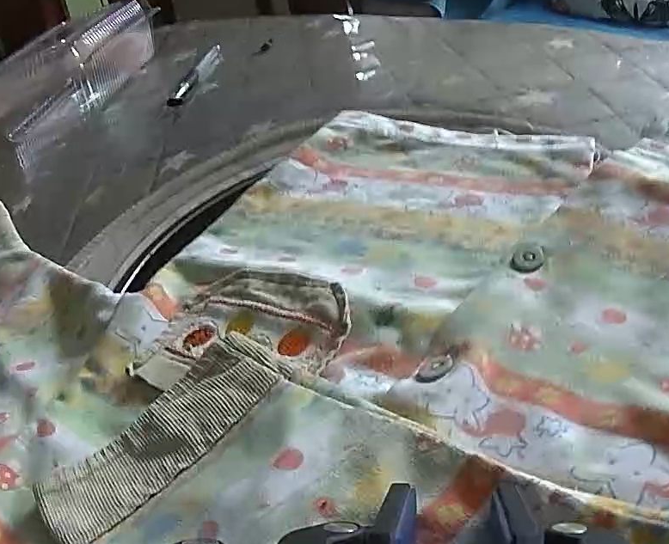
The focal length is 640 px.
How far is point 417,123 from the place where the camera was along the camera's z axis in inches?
14.98

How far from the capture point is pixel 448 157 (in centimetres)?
33.8

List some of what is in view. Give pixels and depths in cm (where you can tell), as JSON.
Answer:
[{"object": "dark pen", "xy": [193, 76], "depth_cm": 53.5}, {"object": "clear plastic clamshell box", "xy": [82, 59]}, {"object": "chest pocket", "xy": [271, 309], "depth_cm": 26.3}]

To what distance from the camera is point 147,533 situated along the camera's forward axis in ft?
0.585

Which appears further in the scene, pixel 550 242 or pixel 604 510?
pixel 550 242

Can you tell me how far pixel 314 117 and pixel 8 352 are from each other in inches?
9.58

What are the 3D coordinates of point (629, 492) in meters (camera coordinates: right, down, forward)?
(0.081, 0.061, 0.156)

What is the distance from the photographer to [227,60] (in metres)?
0.579

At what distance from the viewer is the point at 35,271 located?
33.4 centimetres

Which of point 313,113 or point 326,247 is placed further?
point 313,113

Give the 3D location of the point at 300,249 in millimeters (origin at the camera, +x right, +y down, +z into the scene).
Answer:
(-16, -11, 301)

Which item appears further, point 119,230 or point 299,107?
point 299,107

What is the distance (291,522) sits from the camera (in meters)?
0.160

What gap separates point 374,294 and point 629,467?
0.124m

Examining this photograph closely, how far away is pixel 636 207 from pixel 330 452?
0.176 metres

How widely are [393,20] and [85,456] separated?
0.490 metres

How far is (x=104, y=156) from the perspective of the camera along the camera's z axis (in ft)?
1.514

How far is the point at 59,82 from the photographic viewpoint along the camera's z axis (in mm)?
533
